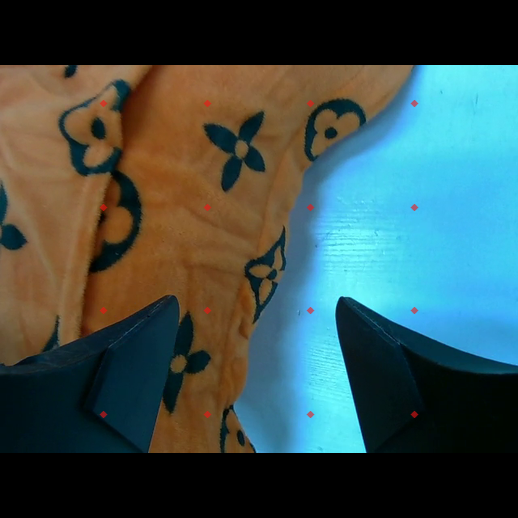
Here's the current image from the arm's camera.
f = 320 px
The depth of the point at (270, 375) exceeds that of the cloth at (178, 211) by 12.7 cm.
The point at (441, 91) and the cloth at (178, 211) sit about 23.7 cm from each other.
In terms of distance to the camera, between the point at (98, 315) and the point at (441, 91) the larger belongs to the point at (441, 91).
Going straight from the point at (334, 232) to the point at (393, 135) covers 9.8 cm.
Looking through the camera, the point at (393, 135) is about 27.3 cm away.
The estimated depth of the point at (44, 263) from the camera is 18.3 cm.
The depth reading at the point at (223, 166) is 20.3 cm.
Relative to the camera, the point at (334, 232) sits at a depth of 29.4 cm.
